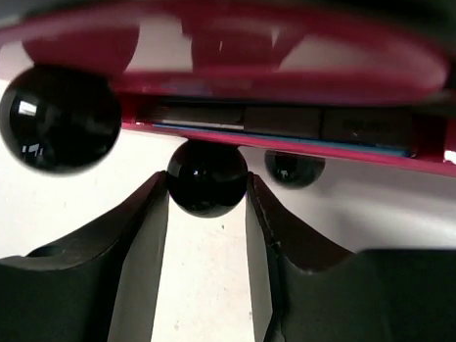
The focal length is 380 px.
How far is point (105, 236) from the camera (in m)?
0.085
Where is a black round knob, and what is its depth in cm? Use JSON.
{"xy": [207, 177], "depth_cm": 13.3}
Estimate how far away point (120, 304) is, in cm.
7.2
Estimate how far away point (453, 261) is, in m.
0.033
